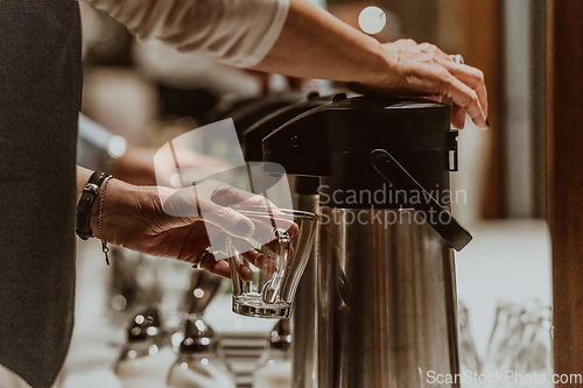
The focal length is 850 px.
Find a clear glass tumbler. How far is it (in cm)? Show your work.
Position in the image: (271, 261)
Endpoints: (250, 316), (289, 210)
Apparent size = √((289 - 250)² + (316 - 210)²) = 113 px
Actual size ≈ 9.2 cm
Depth = focal length × actual size / apparent size = 850 × 9.2 / 113 = 69.2 cm
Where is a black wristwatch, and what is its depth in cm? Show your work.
Position in the image: (88, 204)
Endpoints: (79, 237), (96, 171)
Apparent size = √((96 - 79)² + (237 - 171)²) = 68 px
Actual size ≈ 5.9 cm
Depth = focal length × actual size / apparent size = 850 × 5.9 / 68 = 73.8 cm
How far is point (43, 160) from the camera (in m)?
0.717
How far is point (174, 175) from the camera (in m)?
0.738
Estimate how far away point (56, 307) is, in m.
0.740
